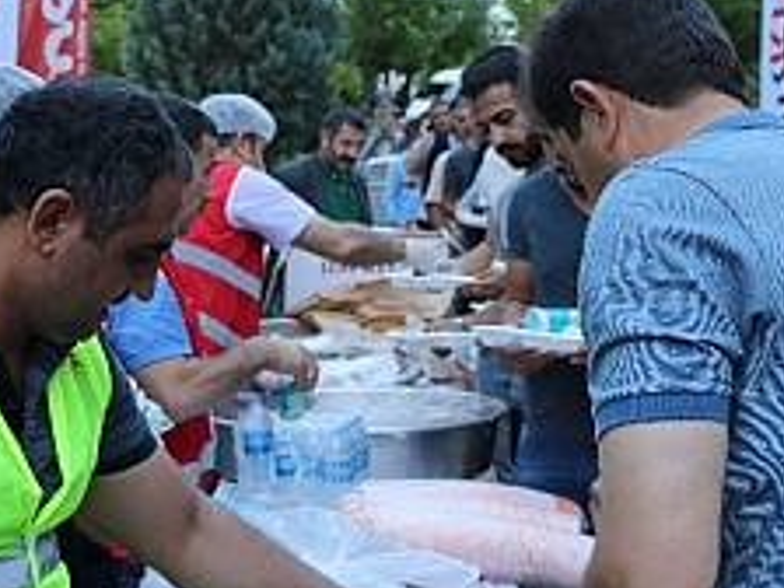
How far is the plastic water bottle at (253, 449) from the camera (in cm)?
411.7
